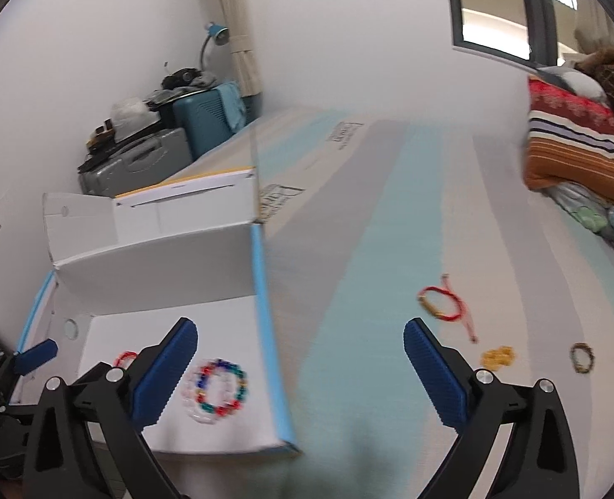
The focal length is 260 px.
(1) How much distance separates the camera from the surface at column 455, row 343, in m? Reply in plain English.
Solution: About 0.267m from the camera.
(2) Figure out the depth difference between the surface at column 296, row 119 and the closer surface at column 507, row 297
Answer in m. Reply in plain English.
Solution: Close to 0.756m.
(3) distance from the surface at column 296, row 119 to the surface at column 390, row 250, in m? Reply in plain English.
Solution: Just about 0.895m.
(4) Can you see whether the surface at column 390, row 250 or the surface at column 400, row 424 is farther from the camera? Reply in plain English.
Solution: The surface at column 390, row 250 sits farther back.
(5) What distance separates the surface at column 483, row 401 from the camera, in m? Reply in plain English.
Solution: Roughly 0.052m.
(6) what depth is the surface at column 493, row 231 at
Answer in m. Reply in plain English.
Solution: 0.449m from the camera.
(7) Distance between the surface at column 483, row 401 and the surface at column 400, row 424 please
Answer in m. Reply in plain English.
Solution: ~0.210m
